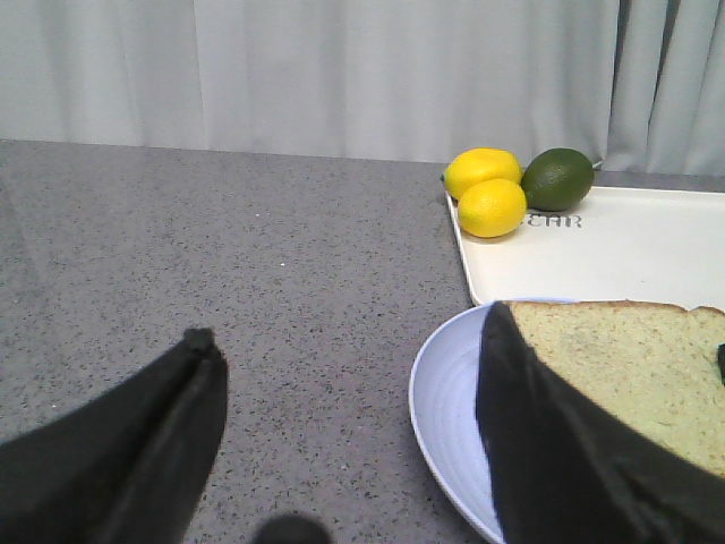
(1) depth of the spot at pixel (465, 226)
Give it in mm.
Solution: 541 mm
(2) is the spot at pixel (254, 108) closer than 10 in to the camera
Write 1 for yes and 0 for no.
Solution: 0
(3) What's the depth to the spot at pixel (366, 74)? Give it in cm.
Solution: 68.0 cm
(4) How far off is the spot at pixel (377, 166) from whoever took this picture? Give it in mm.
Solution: 717 mm
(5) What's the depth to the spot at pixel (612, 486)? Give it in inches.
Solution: 2.7 in
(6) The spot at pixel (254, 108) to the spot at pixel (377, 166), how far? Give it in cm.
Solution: 17.1 cm
